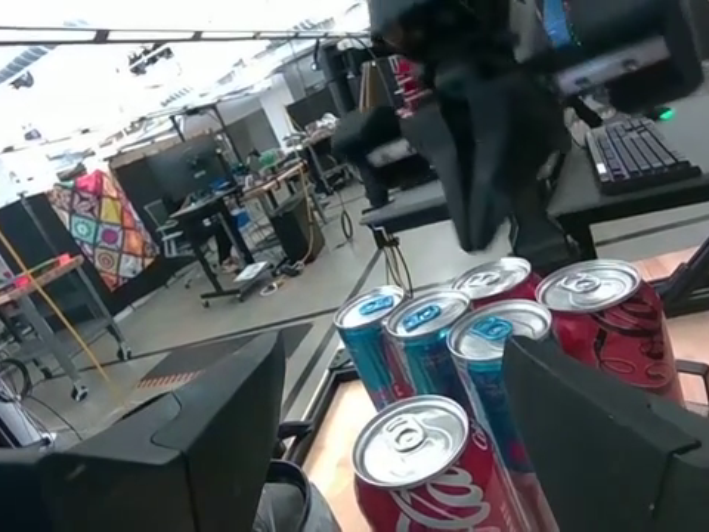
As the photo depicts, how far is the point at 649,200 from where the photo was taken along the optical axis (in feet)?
2.829

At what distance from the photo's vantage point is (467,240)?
0.753ft

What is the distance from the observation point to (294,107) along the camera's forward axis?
5.135 meters

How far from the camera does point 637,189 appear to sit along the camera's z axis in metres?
0.872

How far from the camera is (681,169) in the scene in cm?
84.4

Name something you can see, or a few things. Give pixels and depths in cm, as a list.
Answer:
- red can (424, 472): 18.5 cm

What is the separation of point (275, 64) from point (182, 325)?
2.899 metres

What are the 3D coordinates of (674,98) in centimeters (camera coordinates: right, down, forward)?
(14.5, -7.6, 21.7)

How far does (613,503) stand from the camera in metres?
0.068

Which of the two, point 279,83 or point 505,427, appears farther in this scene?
point 279,83

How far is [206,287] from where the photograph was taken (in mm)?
4902

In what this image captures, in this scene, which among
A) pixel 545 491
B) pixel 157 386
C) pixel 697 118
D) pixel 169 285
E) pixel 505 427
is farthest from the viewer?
pixel 169 285

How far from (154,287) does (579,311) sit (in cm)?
568.0

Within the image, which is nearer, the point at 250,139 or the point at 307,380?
the point at 307,380

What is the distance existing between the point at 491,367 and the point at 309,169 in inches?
199.57

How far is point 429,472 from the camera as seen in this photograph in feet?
0.603

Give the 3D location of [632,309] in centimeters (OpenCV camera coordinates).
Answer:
(14.0, 2.2, 24.0)

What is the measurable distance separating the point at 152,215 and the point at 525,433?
483.8 cm
